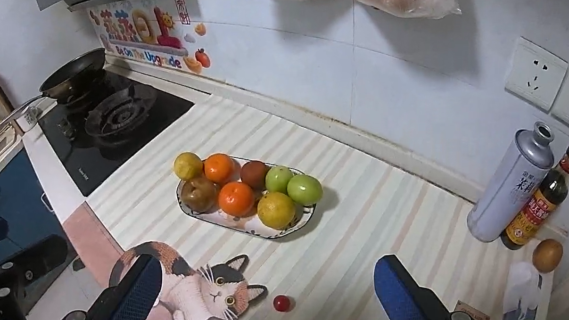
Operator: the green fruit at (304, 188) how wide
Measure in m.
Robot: 0.059 m
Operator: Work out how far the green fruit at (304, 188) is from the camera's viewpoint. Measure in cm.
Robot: 47.5 cm
